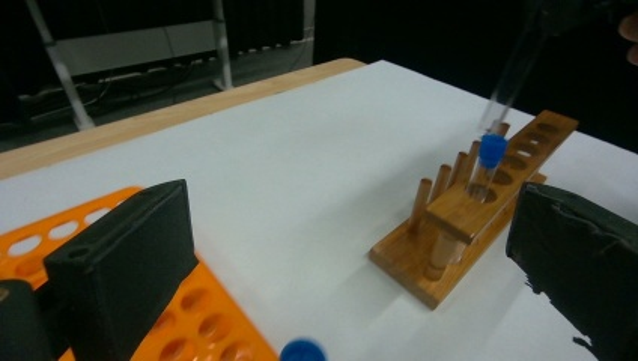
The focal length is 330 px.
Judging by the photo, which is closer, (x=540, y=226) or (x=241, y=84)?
(x=540, y=226)

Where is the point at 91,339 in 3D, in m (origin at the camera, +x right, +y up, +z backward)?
(-0.041, -0.028, -0.058)

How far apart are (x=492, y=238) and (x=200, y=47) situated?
184.4cm

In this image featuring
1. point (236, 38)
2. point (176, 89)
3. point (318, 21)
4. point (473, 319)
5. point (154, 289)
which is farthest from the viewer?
point (236, 38)

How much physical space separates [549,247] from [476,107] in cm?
54.0

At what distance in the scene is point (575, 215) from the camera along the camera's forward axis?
0.067 m

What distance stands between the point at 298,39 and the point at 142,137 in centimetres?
256.1

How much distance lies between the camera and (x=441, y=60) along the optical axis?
3.572ft

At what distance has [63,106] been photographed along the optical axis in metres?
1.753

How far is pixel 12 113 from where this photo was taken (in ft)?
4.357

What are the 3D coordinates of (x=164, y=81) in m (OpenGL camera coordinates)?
(-0.963, 0.618, -2.026)

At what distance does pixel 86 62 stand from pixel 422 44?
1.447 meters

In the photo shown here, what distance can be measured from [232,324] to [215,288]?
0.027 metres

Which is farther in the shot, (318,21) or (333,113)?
(318,21)

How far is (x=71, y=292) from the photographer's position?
0.055 m

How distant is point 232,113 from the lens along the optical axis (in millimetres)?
481

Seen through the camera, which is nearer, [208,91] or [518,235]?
[518,235]

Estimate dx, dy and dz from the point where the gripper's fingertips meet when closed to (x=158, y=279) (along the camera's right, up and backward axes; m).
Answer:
(-0.045, -0.014, 0.041)

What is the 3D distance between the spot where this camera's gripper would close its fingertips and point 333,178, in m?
0.263

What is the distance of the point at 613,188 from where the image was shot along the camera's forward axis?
39.4cm

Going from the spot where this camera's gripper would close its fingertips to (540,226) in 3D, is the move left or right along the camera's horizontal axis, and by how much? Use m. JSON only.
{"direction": "right", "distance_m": 0.041}

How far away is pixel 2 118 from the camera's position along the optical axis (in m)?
1.353

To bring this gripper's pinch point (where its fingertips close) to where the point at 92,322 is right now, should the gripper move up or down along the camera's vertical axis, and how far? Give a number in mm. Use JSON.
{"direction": "down", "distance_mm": 17}

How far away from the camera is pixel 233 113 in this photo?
481 mm

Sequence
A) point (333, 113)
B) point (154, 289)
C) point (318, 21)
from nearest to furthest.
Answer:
point (154, 289) < point (333, 113) < point (318, 21)

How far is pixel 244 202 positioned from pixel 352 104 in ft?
0.893

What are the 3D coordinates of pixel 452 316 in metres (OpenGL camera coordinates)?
(0.103, -0.105, -0.251)
